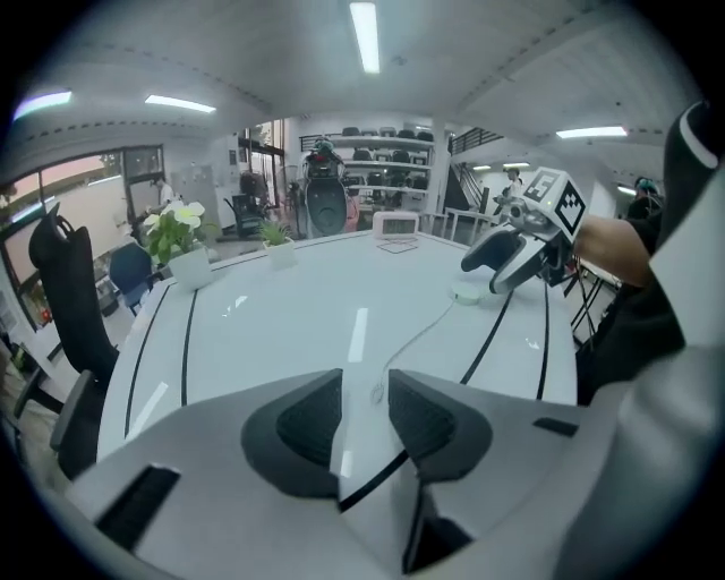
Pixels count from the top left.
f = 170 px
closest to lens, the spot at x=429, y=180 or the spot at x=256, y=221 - The spot at x=256, y=221.
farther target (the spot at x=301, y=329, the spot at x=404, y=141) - The spot at x=404, y=141.
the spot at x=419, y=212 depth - 3.10 m.
